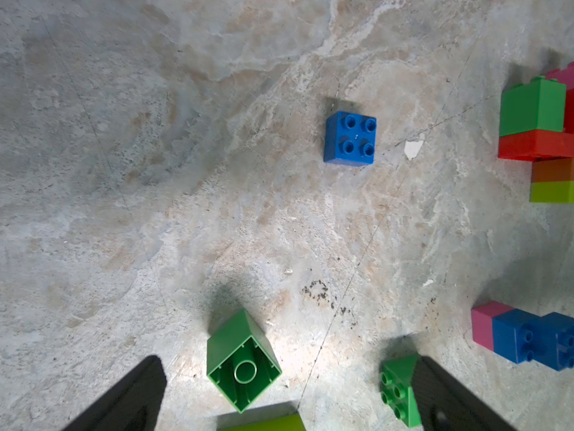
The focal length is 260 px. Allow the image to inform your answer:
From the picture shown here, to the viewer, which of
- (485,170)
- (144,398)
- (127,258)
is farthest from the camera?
(485,170)

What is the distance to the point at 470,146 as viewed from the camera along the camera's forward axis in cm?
24.4

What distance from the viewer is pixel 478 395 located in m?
0.262

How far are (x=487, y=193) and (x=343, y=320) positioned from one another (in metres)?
0.181

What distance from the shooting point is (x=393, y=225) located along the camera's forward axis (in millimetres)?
225

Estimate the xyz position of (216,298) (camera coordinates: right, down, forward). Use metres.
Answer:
(-0.051, 0.056, 0.189)

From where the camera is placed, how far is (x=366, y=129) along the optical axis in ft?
0.615

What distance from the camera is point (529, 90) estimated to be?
0.755ft

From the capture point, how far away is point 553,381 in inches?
11.52

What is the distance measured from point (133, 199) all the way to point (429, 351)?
27.2 cm

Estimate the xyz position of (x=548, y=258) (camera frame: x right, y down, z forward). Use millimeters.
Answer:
(279, 43, 280)

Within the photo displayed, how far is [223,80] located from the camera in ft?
0.599

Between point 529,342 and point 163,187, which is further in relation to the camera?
point 529,342

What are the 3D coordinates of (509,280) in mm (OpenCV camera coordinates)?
(225, 61, 266)

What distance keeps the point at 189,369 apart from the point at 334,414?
125 mm

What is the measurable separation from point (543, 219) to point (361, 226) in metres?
0.216

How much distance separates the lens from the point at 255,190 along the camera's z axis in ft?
0.631

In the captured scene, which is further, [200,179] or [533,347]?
[533,347]

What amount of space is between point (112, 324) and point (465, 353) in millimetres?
304

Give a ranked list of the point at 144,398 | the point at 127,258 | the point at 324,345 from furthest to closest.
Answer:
the point at 324,345, the point at 127,258, the point at 144,398

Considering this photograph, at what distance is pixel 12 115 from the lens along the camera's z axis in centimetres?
15.2

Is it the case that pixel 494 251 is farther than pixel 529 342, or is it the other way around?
pixel 494 251

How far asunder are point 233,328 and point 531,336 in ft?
0.814
